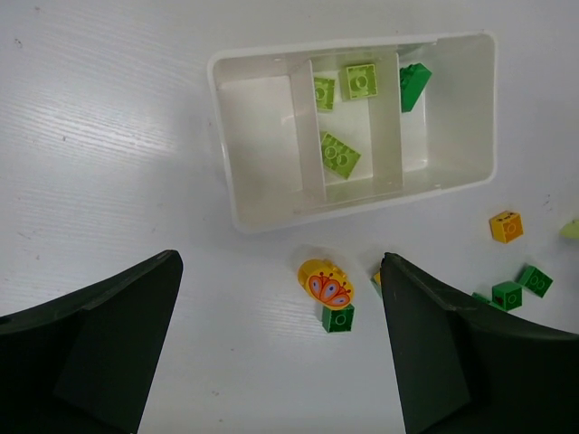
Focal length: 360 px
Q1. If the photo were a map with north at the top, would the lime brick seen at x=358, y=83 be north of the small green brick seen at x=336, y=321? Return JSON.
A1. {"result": "yes"}

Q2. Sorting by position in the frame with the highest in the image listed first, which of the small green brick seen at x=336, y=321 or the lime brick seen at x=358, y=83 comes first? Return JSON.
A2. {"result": "the lime brick"}

